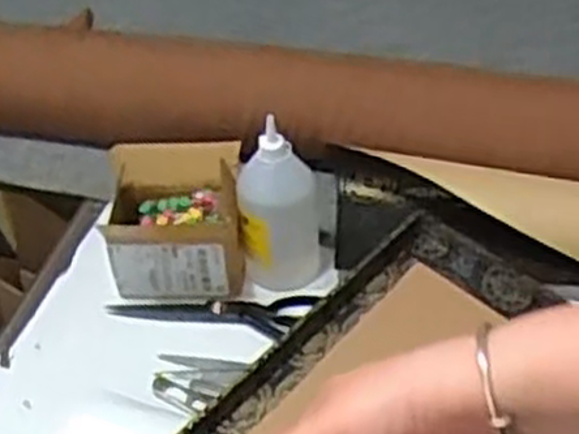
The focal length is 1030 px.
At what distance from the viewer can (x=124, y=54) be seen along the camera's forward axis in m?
1.17

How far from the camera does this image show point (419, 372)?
0.47 meters

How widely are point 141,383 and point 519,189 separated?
1.396 feet

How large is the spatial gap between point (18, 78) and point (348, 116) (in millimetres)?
418

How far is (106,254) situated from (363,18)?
0.55 metres

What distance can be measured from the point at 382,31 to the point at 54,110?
1.522 ft

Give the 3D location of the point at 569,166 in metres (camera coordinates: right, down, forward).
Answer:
(0.281, -0.052, 1.053)

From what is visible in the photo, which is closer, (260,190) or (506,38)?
(260,190)

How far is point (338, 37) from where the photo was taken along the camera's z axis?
144.0cm

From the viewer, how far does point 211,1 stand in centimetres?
149.3

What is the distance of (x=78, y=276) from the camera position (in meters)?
1.07

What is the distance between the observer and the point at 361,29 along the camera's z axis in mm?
1428

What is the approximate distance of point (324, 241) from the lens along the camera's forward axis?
1110 millimetres

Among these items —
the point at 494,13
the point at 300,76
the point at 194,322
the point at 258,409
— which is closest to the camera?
the point at 258,409

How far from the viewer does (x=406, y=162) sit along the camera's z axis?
3.506 feet

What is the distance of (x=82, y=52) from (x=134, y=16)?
382 mm

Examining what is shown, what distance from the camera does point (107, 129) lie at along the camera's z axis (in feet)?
4.12

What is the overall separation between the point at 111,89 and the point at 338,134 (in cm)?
27.3

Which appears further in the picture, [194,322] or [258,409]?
[194,322]

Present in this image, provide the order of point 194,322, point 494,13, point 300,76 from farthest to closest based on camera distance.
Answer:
point 494,13, point 300,76, point 194,322

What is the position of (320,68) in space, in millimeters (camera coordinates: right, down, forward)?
(33, -162, 1118)

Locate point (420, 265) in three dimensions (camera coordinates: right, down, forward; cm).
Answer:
(12.5, 4.6, 99.8)

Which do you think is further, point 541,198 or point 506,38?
point 506,38
